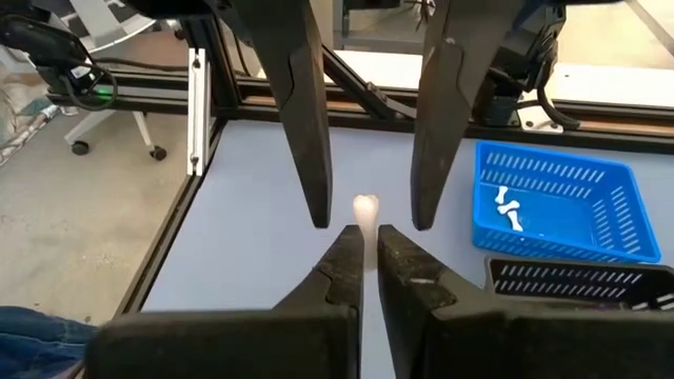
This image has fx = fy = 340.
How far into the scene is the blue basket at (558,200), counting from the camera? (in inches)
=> Its depth is about 15.4 inches.
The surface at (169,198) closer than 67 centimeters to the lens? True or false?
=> false
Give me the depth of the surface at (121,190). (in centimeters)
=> 149.1 centimeters or so.
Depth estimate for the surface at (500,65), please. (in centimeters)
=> It's roughly 37.8 centimeters from the lens.
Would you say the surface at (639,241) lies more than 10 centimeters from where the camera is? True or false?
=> true
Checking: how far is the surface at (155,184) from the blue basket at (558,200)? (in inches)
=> About 60.2 inches, straight-line.
